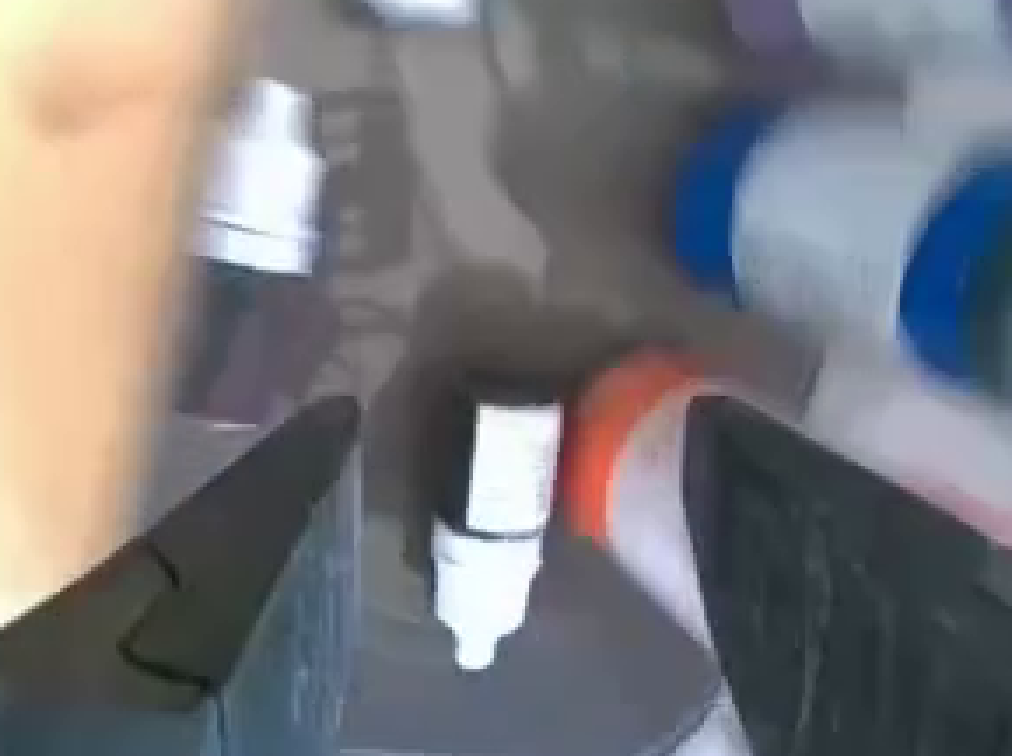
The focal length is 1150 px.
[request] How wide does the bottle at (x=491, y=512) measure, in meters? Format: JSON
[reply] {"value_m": 0.018}
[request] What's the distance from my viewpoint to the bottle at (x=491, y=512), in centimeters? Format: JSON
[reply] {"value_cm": 18.2}
